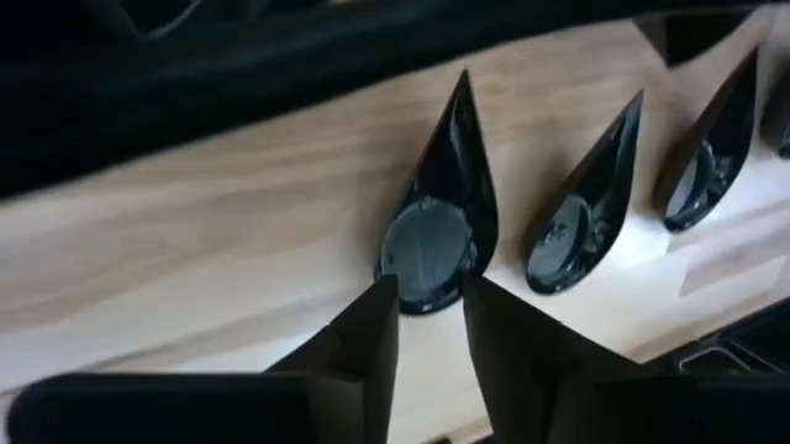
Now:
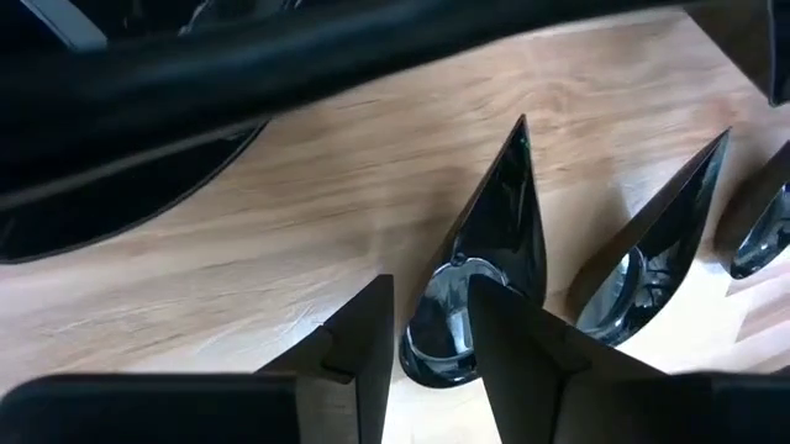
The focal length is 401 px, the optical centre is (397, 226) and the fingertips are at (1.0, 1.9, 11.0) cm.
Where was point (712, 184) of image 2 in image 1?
[635, 138]
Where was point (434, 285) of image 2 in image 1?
[399, 218]
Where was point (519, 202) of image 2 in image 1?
[466, 147]
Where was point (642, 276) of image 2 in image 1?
[589, 227]
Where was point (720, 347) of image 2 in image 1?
[666, 300]
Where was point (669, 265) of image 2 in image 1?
[605, 212]
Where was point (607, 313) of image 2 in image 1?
[559, 259]
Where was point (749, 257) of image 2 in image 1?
[684, 214]
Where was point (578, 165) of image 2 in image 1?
[525, 125]
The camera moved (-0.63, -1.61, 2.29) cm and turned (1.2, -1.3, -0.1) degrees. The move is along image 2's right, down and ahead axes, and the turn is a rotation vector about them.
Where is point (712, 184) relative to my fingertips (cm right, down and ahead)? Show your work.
In image 1: (635, 138)
Lens distortion: small
With the camera's turn undone = (635, 138) rotated by (-1.2, 1.3, 0.1) degrees = (647, 146)
Parallax in x = 647 - 712 = -65 px
Pixels from centre = 647 - 397 = 250 px
Depth = (focal length × move right - pixels from centre × move ahead) / parallax = (401 × (-0.63) - 250 × 2.29) / (-65) = (-252.63 - 572.5) / (-65) = -825.13 / (-65) = 12.7 cm
Right of the camera = (x - centre x) × depth / focal length = (712 - 397) × 12.7 / 401 = 10.0 cm
Down from the camera = (y - centre y) × depth / focal length = (184 - 226) × 12.7 / 401 = -1.3 cm
From the fingertips = (right, down, depth) - fingertips = (10.0, -1.3, 12.7) - (1.0, 1.9, 11.0) = (9.0, -3.2, 1.7) cm
Would the fingertips close on that exact spot? no
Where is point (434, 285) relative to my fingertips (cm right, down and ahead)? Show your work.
In image 1: (399, 218)
Lens distortion: small
With the camera's turn undone = (399, 218) rotated by (-1.2, 1.3, 0.1) degrees = (408, 226)
Parallax in y = 226 - 285 = -59 px
Pixels from centre = 226 - 226 = 0 px
Depth = (focal length × move down - pixels from centre × move ahead) / parallax = (401 × (-1.61) - 0 × 2.29) / (-59) = (-645.61 - 0) / (-59) = -645.61 / (-59) = 10.9 cm
Right of the camera = (x - centre x) × depth / focal length = (434 - 397) × 10.9 / 401 = 1.0 cm
Down from the camera = (y - centre y) × depth / focal length = (285 - 226) × 10.9 / 401 = 1.6 cm
From the fingertips = (right, down, depth) - fingertips = (1.0, 1.6, 10.9) - (1.0, 1.9, 11.0) = (0.0, -0.3, -0.1) cm
Would the fingertips close on that exact spot? yes
